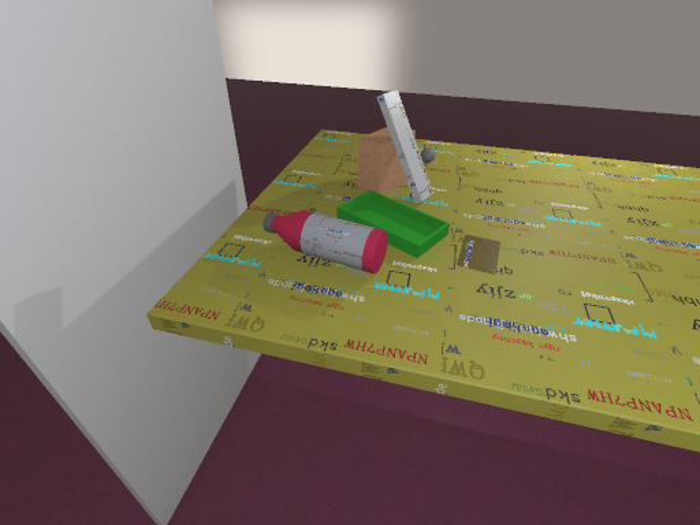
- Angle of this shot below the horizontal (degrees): 38
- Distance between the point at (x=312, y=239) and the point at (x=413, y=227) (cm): 18.4
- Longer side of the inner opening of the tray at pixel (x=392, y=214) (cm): 15.3
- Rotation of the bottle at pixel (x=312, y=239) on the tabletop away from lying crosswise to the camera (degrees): 25
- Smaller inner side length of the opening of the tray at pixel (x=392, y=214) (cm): 7.6
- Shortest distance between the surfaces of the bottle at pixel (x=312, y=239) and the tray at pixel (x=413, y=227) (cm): 3.1
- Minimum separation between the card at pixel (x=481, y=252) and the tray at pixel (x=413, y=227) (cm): 2.6
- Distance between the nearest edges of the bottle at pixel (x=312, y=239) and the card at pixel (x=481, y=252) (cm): 10.3
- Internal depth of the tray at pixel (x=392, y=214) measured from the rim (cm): 1.8
